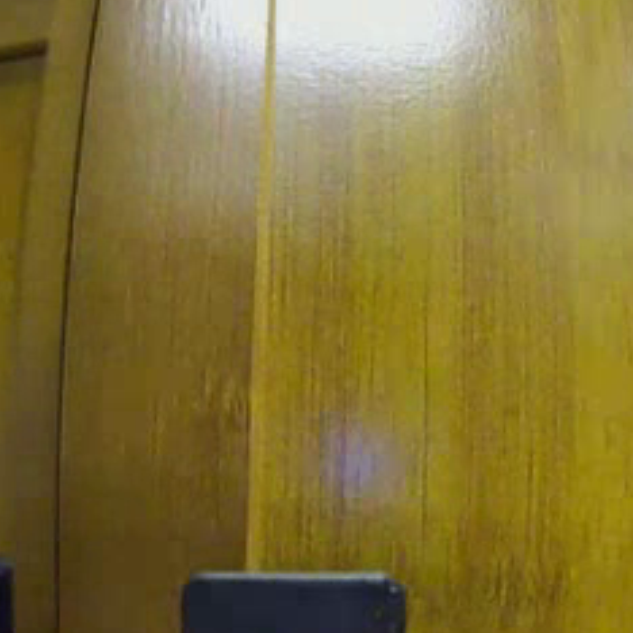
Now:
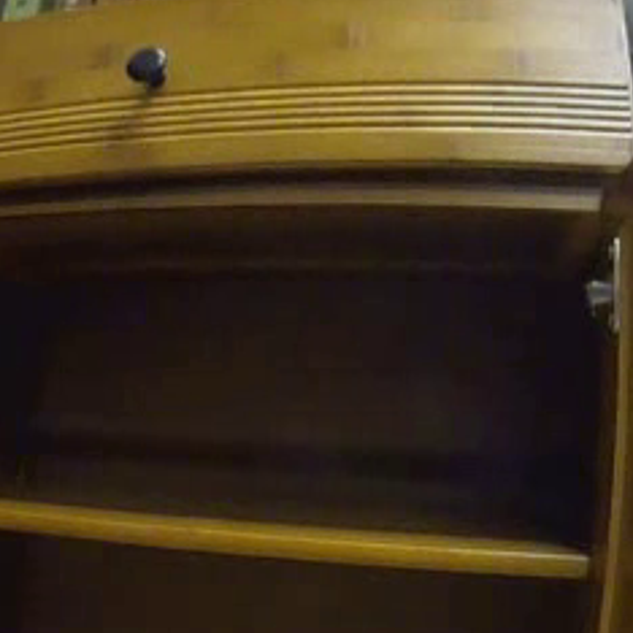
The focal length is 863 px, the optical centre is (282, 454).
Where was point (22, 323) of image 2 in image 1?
out of view
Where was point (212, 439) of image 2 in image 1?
hidden
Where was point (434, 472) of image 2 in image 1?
hidden
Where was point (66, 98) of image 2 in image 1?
out of view
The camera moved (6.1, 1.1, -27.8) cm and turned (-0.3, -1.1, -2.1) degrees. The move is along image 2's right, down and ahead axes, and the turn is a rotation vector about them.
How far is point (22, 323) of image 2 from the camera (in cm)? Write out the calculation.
Match in image 1: out of view, so can't triangulate
Depth by eye ≈ 86.4 cm
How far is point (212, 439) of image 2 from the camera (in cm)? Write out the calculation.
Match in image 1: hidden, so can't triangulate
Depth by eye ≈ 86.1 cm
